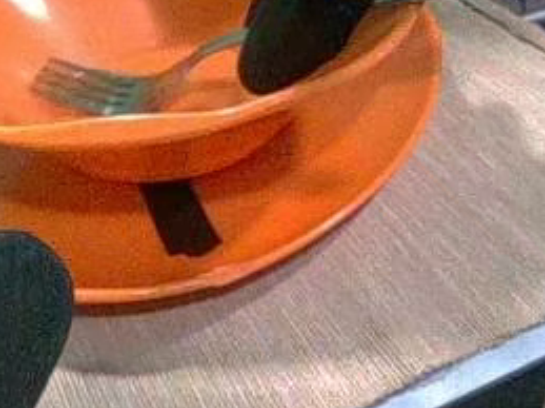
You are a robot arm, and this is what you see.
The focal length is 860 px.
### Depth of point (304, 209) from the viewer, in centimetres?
26.5 cm

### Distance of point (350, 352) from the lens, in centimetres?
23.2 cm

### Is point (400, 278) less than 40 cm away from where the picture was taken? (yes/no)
yes

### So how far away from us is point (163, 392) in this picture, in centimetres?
22.6 cm

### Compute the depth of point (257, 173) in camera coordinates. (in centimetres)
28.8 cm

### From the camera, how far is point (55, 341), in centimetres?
9.7 cm

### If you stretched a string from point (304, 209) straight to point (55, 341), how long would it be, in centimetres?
17.2 cm

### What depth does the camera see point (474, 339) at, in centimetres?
23.4 cm

